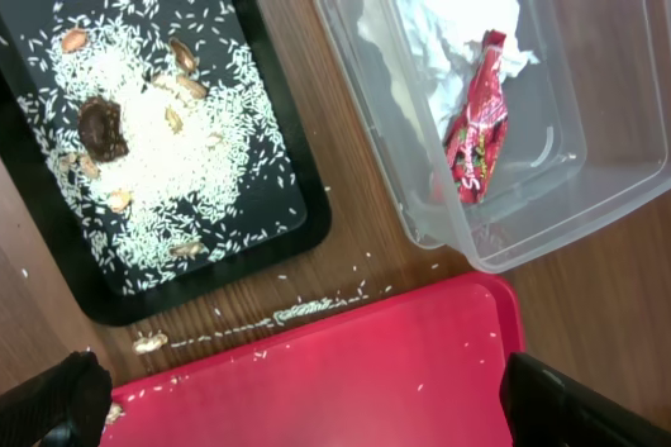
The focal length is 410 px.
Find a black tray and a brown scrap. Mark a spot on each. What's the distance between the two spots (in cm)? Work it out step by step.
Black tray: at (299, 234), depth ≈ 33.8 cm
Brown scrap: at (150, 341), depth ≈ 33.0 cm
Offset across the image ≈ 14.8 cm
Depth offset = 33.8 − 33.0 = 0.8 cm
Distance = √(offset across the image² + depth offset²) = √(14.8² + 0.8²) = 14.8 cm
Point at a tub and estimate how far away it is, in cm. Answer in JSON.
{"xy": [610, 190], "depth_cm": 29.7}
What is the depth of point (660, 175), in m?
0.287
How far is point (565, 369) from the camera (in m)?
0.425
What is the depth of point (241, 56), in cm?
30.8
